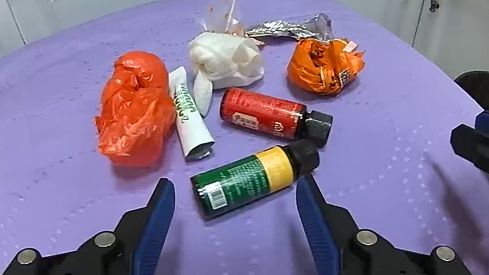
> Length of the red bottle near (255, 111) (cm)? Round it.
about 7 cm
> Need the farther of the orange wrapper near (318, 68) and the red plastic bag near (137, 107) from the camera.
the orange wrapper
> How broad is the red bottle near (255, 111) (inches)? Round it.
about 1 in
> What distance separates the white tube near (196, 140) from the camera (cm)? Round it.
about 17 cm
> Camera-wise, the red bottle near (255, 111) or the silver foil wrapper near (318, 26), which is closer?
the red bottle
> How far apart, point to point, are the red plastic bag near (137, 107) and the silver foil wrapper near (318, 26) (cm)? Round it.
about 18 cm
